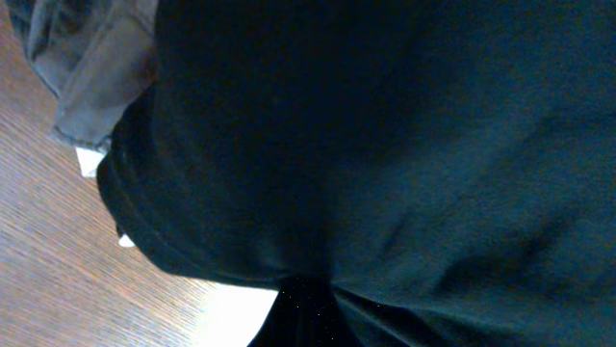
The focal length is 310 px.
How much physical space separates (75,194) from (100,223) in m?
0.019

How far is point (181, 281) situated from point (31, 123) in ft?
0.356

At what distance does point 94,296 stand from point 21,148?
88 millimetres

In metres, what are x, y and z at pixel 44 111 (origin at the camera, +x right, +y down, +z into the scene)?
(-0.118, -0.028, 0.138)

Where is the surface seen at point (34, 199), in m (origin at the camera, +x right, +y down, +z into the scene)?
(-0.133, 0.012, 0.150)

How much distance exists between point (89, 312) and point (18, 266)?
0.143 ft

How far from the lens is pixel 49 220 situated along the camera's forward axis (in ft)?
0.508

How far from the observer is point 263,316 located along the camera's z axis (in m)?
0.205

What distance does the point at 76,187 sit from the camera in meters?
0.152

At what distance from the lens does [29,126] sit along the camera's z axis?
0.456ft

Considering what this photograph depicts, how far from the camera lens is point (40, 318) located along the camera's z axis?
0.172m

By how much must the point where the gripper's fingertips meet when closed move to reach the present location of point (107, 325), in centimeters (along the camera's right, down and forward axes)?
(-11.8, 5.6, 8.7)

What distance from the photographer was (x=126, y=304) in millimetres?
180

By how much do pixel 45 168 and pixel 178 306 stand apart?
10.4cm

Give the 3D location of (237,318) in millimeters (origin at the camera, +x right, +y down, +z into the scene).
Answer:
(-46, 93, 201)

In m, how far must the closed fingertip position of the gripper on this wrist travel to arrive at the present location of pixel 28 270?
0.161

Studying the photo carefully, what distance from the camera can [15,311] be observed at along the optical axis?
16.8 cm

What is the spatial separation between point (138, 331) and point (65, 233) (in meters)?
0.074

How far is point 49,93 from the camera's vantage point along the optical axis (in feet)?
0.446

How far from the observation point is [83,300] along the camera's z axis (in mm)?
174

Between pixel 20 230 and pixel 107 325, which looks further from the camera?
pixel 107 325
